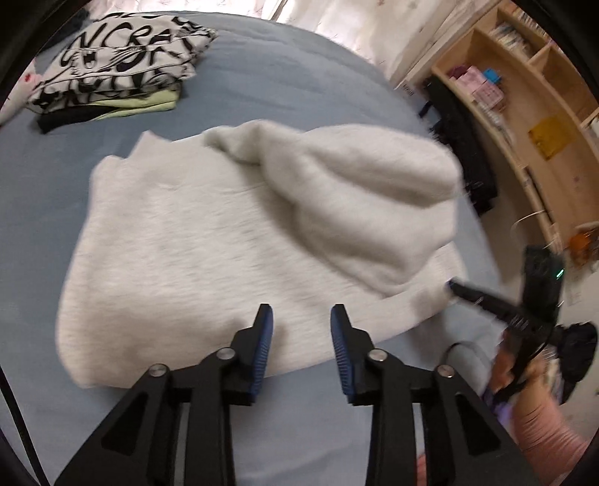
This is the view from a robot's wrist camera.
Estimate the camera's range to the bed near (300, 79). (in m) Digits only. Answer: 0.433
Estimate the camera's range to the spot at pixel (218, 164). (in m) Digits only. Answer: 0.235
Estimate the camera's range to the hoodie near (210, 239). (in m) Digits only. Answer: 0.205
